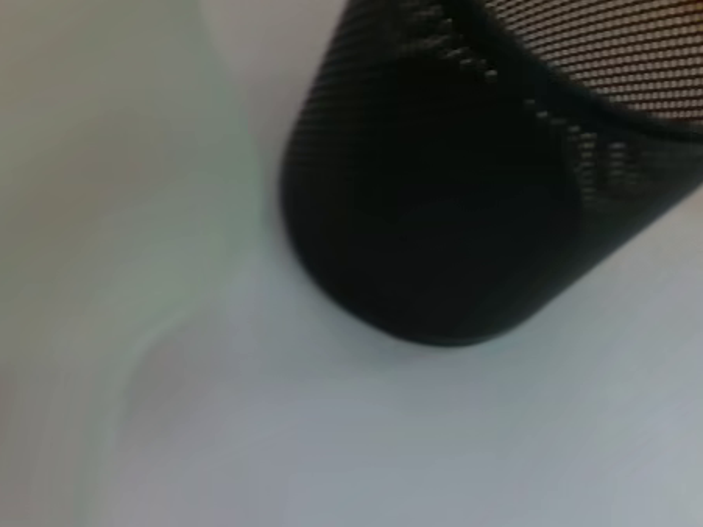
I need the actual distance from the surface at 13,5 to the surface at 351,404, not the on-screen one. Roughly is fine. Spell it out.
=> Twelve centimetres
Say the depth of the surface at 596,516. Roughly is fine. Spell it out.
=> Twenty-three centimetres
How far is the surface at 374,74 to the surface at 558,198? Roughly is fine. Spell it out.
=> Four centimetres
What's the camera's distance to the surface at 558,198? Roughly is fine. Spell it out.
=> Seventeen centimetres
